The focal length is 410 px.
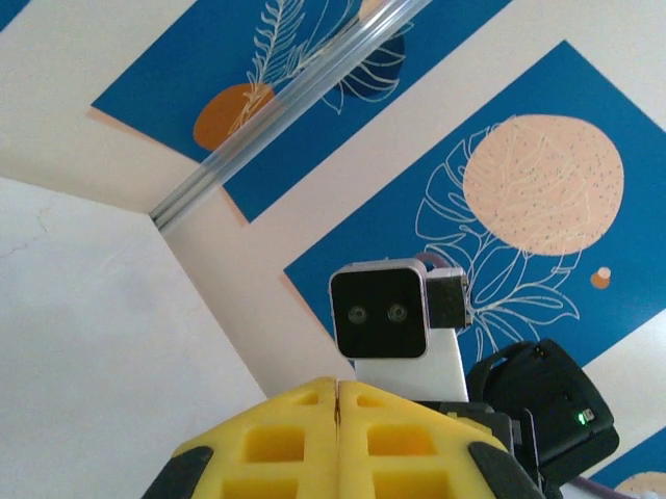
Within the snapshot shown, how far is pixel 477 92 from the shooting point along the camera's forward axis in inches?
27.43

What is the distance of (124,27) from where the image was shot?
465 millimetres

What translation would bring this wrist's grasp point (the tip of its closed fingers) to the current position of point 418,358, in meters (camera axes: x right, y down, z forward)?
(0.033, 0.011, 0.076)

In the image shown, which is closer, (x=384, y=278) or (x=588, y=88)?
(x=384, y=278)

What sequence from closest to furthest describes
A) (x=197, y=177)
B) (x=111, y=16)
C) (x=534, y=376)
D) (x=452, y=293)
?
(x=452, y=293) → (x=534, y=376) → (x=111, y=16) → (x=197, y=177)

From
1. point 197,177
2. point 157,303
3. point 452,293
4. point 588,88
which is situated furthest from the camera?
point 197,177

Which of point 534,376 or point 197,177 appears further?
point 197,177

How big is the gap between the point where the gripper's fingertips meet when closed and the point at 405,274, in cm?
8.4

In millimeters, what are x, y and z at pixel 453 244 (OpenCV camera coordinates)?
(198, -4, 679)

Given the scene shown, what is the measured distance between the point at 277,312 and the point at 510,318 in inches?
15.44

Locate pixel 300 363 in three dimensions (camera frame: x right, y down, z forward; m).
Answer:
(-0.059, 0.204, 0.717)

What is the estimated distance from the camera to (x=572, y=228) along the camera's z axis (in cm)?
63.9

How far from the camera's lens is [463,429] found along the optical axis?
6.7cm

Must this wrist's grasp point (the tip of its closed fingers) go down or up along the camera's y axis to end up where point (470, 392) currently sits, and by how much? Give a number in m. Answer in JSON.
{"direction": "down", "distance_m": 0.052}

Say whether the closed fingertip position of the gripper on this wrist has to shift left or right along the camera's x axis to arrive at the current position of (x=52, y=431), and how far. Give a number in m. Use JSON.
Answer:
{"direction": "left", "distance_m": 0.234}

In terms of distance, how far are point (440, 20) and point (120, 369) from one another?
2.428ft

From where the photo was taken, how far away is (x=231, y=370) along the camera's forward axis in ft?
2.032

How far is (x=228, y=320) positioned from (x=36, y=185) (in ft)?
1.206

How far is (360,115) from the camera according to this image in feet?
2.429

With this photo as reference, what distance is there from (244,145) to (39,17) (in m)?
0.380

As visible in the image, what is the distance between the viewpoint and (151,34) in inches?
19.44

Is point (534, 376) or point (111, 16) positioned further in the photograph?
point (111, 16)

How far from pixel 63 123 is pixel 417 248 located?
0.539m

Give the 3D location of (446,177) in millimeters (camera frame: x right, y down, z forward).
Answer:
(192, -119, 694)

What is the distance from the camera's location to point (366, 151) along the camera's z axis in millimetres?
731

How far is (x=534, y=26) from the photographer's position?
686mm

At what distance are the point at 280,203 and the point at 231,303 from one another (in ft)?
0.677
